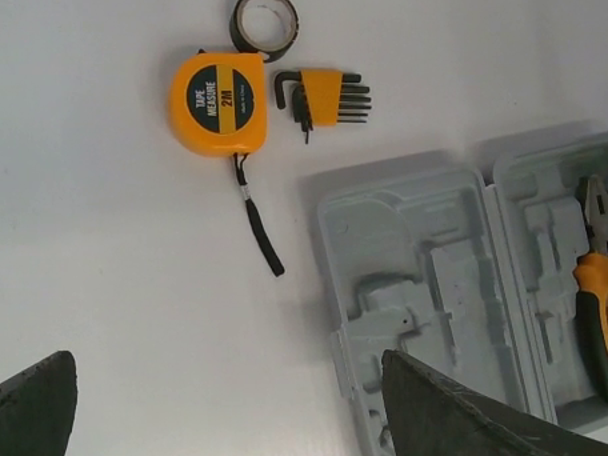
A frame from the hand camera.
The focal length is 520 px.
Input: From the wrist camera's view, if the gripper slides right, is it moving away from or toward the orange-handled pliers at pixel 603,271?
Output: Toward.
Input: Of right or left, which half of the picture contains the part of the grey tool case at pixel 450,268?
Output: Right.
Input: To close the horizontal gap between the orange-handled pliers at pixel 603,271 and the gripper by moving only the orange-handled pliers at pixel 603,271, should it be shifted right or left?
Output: Left.
